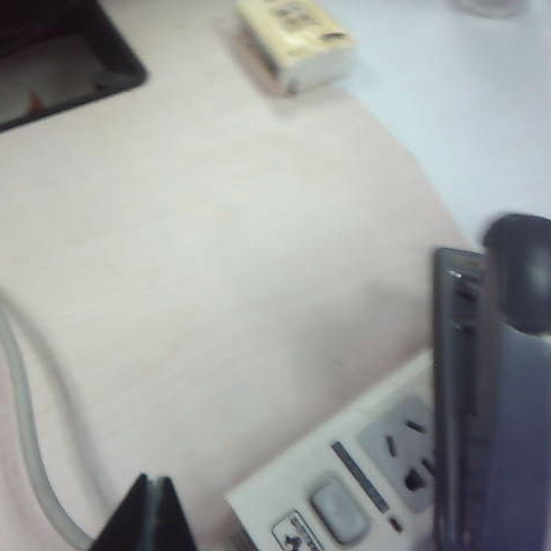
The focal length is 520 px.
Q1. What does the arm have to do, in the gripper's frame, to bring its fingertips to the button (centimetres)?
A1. right 5.9cm, down 9.1cm and forward 6.3cm

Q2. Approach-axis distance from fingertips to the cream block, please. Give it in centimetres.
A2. ~30.9cm

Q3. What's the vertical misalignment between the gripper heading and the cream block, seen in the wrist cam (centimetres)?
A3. up 4.9cm

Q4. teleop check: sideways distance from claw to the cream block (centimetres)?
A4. right 6.6cm

